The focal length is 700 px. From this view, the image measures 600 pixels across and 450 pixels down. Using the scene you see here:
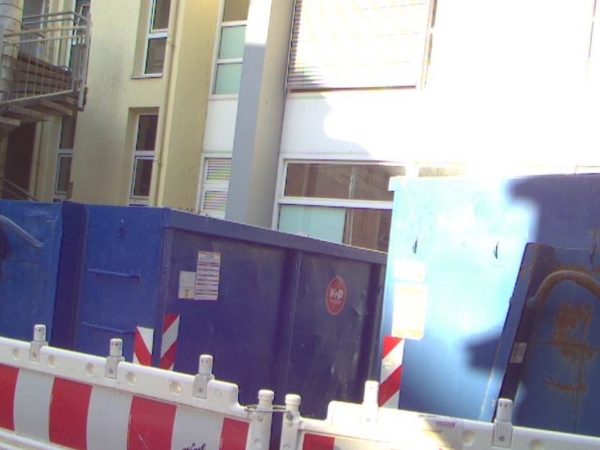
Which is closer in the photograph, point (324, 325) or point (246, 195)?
point (324, 325)

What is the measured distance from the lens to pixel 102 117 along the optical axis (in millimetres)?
12697

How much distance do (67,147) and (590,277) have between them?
1206cm

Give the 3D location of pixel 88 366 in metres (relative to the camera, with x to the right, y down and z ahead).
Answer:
(-1.29, 0.83, 4.21)

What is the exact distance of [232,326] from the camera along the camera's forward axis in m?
4.54

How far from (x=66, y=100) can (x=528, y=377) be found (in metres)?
8.67

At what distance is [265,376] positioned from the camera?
191 inches

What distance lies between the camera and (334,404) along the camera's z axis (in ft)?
18.5

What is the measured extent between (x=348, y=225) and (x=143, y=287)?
7.57m

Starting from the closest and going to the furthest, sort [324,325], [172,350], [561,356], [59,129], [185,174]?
[561,356], [172,350], [324,325], [185,174], [59,129]

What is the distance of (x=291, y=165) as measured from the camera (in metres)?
12.0

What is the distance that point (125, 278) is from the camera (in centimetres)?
399

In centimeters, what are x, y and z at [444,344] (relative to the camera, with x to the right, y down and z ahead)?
(78, 63, 381)

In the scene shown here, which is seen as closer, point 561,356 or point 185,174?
point 561,356

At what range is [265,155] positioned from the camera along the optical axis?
38.1 feet

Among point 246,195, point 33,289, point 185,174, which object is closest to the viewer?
point 33,289

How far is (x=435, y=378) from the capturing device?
3.81 meters

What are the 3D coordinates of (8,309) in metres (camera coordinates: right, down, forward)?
(-1.98, 0.55, 4.73)

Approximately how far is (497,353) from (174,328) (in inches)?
71.8

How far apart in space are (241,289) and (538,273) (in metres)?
1.94

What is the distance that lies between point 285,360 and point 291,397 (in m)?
0.34

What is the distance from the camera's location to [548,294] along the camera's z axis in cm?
326

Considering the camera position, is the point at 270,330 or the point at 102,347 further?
the point at 270,330
